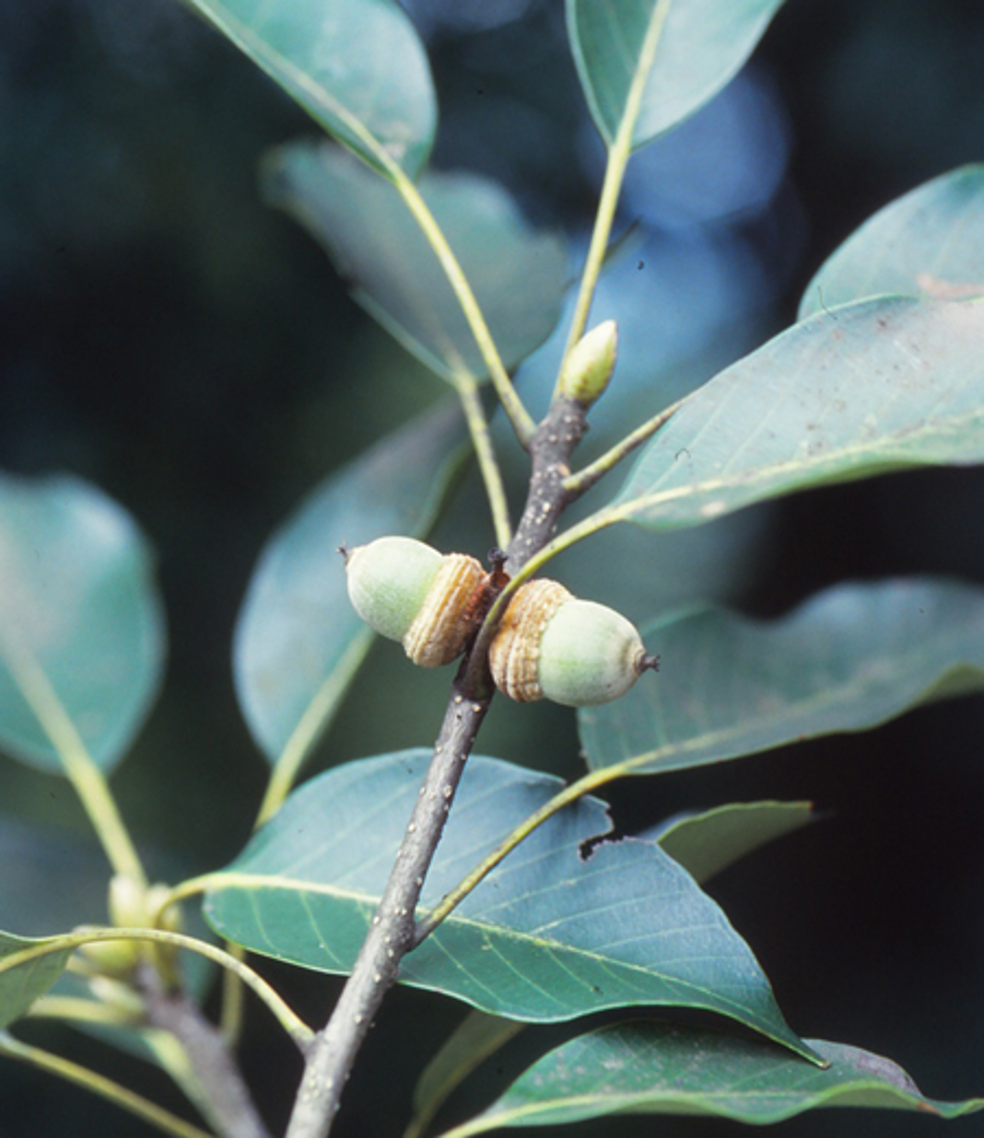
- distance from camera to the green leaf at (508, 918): 190 mm
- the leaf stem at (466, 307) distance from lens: 214 mm
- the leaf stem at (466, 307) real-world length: 42 mm
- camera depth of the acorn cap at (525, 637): 176 mm
